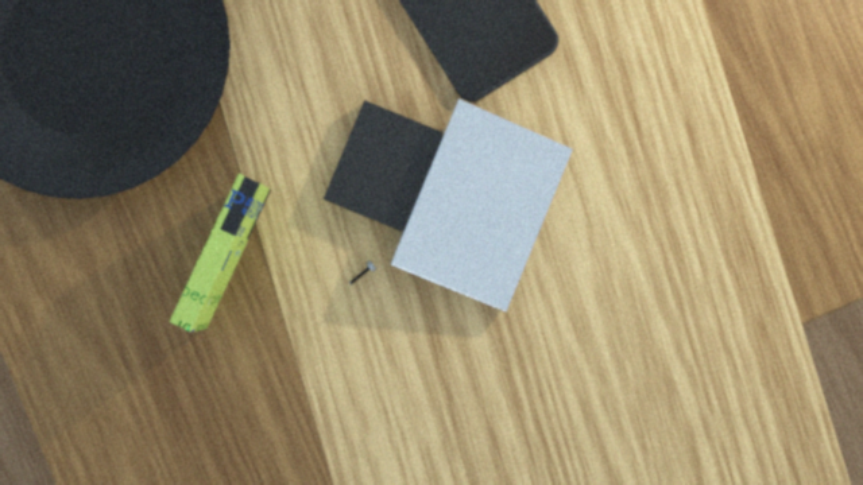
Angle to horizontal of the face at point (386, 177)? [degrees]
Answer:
0
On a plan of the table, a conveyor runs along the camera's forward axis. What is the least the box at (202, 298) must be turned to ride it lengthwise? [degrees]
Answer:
22
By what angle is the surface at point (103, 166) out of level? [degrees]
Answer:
28
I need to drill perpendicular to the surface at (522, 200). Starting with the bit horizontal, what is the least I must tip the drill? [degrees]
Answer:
79
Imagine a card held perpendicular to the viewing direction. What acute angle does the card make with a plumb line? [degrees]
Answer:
88
